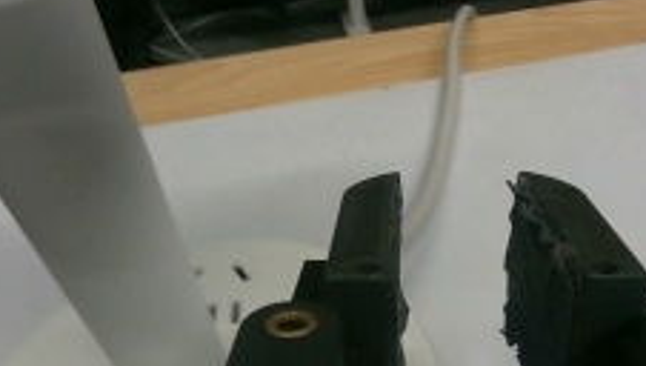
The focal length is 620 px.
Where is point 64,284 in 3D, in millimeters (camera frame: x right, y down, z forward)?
(-44, 17, 112)

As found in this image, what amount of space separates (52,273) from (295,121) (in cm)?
19.4

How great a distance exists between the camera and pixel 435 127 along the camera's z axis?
0.28m

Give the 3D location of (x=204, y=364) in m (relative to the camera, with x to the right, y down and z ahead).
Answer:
(-0.024, 0.038, 0.132)

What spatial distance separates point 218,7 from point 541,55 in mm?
1539

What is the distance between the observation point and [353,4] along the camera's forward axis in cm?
163.5

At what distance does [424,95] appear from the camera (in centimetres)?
29.8

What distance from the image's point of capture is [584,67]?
0.993 feet

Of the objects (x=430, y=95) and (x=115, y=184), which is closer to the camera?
(x=115, y=184)

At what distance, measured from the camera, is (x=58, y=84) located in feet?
0.29

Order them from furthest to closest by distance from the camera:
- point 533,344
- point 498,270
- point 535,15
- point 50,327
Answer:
point 535,15, point 498,270, point 50,327, point 533,344

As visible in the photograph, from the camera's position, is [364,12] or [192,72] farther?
[364,12]

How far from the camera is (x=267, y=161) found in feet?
0.90

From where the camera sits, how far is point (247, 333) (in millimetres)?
71

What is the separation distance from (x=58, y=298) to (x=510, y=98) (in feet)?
0.68

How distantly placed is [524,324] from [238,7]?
1753mm

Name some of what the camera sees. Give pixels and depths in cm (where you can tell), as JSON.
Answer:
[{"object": "white cord", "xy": [441, 121]}, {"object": "white lamp", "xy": [64, 235], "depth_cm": 10.4}]

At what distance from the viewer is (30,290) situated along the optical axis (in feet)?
0.77
